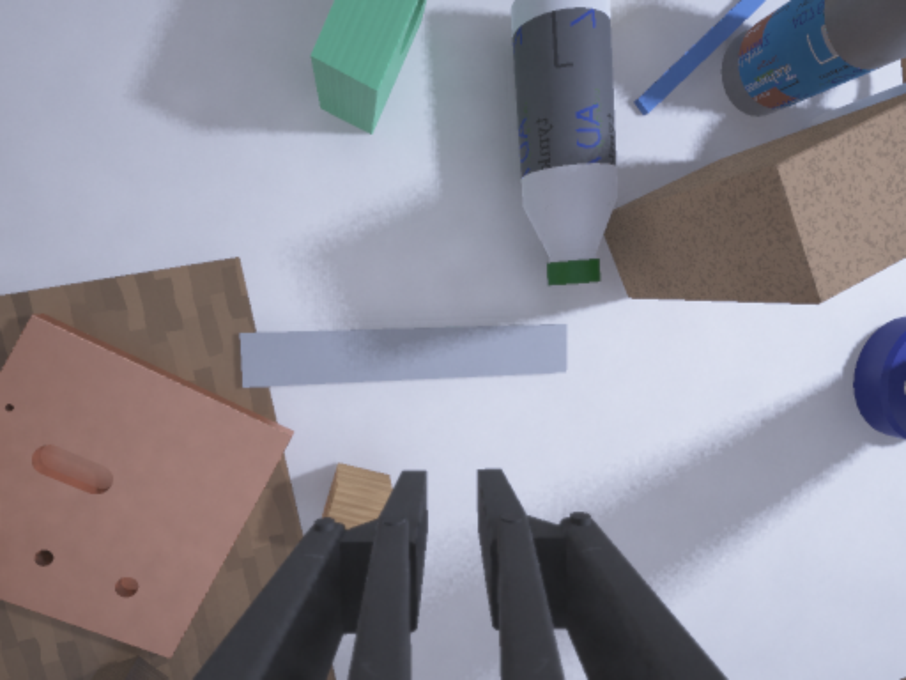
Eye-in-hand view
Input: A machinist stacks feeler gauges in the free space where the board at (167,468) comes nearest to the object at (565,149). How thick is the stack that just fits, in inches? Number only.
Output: 6.6
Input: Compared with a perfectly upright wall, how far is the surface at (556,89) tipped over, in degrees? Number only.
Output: 58
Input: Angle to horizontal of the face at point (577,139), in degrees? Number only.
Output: 11
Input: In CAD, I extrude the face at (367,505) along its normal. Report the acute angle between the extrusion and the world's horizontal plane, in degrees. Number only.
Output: 90
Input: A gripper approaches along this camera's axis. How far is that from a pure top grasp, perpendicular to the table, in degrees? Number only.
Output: 12
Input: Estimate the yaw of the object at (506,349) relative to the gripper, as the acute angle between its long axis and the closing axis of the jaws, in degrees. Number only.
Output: 0
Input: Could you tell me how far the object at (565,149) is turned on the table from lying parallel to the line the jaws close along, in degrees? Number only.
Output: 86
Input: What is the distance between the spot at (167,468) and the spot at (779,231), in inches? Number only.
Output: 12.3
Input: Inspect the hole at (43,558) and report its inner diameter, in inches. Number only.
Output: 0.4
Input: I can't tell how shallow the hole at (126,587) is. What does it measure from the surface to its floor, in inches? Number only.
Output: 0.3
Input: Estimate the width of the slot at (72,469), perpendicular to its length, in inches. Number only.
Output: 0.6
